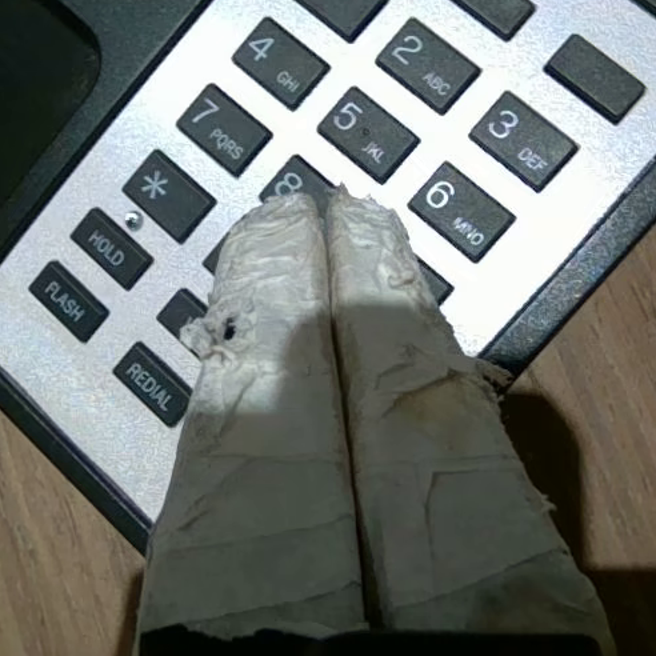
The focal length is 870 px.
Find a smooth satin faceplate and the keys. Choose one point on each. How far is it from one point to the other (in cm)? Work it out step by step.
Smooth satin faceplate: at (172, 108), depth: about 15.3 cm
Keys: at (370, 112), depth: about 14.3 cm
Gap across the image: about 3.4 cm
Depth gap = 15.3 - 14.3 = 1.0 cm
Total distance = sqrt(gap across the image^2 + depth gap^2) = sqrt(3.4^2 + 1.0^2) = 3.5 cm
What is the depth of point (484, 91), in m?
0.14
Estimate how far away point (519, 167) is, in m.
0.14
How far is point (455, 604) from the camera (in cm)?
6.8
